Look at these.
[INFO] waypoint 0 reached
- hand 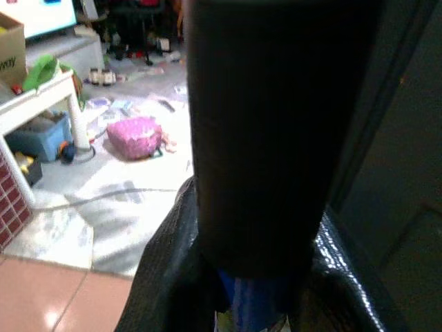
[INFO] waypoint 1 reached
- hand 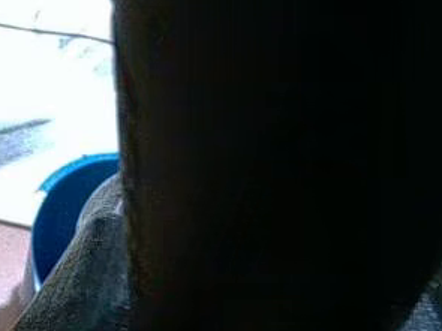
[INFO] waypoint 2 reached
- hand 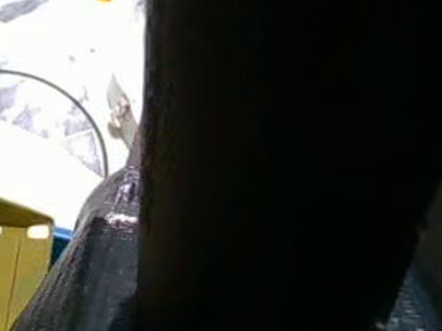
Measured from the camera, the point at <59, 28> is 1216mm away.
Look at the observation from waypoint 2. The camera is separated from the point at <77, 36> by 1219mm.
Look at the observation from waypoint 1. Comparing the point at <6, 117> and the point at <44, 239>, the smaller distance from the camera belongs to the point at <44, 239>.
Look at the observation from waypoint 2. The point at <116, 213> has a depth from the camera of 70mm.
